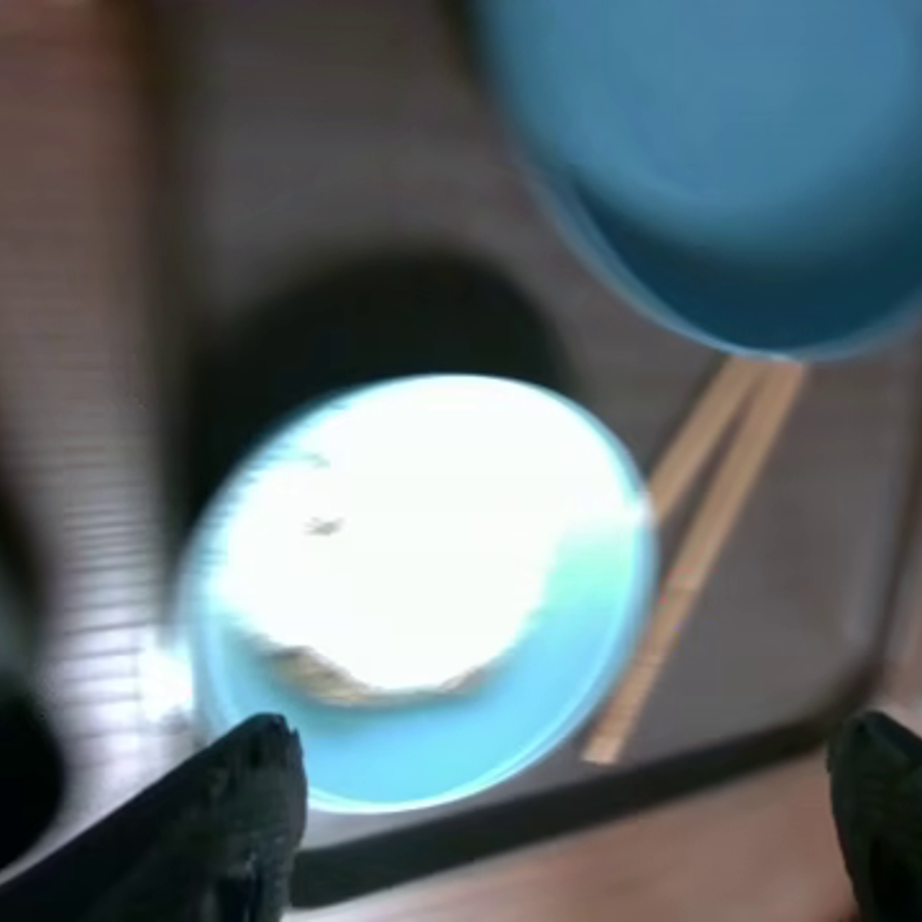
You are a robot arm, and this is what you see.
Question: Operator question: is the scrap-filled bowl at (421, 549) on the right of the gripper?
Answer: No.

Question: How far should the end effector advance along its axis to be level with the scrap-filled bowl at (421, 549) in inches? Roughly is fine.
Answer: 5 inches.

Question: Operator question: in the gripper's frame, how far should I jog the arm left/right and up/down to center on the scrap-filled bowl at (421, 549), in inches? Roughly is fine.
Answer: 2 inches left, then 2 inches down.

